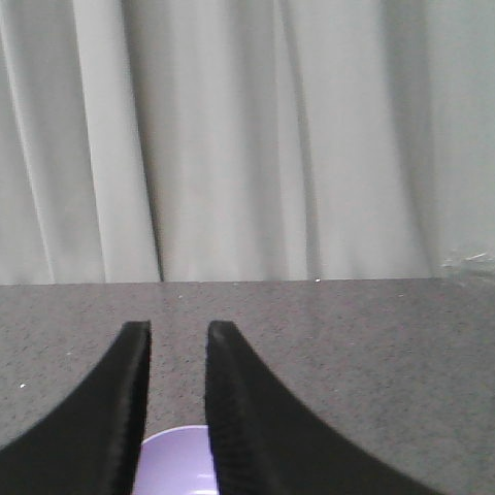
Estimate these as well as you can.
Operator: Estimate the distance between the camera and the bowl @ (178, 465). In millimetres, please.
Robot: About 438 millimetres.
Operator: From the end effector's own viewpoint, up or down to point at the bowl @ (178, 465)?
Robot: Down.
